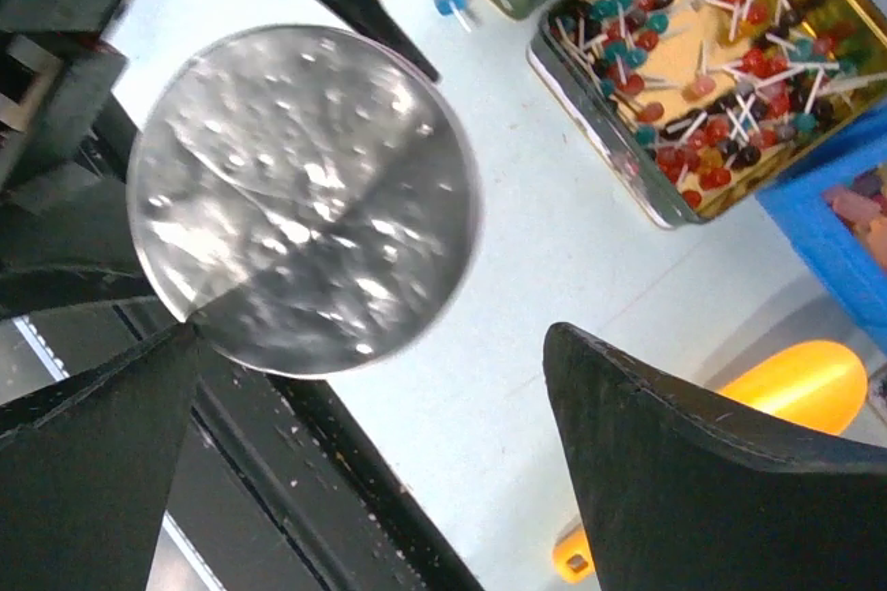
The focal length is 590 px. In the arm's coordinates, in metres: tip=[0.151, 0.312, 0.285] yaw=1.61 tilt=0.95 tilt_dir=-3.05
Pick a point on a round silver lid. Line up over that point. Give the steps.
Round silver lid: at (303, 180)
Where the gripper would land: (367, 337)
Offset right in the picture ≈ -0.013 m
Offset up in the picture ≈ 0.037 m
Picture right, in the arm's axes = (cos(yaw), sin(yaw)) = (cos(1.61), sin(1.61)) = (-0.039, 0.999)
Picture up, in the arm's axes = (-sin(yaw), cos(yaw)) = (-0.999, -0.039)
Move = offset right × picture right + offset up × picture up = -0.013 × (-0.039, 0.999) + 0.037 × (-0.999, -0.039) = (-0.036, -0.014) m
Goal = tip + move = (0.151, 0.312) + (-0.036, -0.014) = (0.115, 0.298) m
Length of the move = √((-0.036)² + (-0.014)²) = 0.039 m
Lined up before the move (within 0.02 m)? 0.039 ≥ 0.02, so no
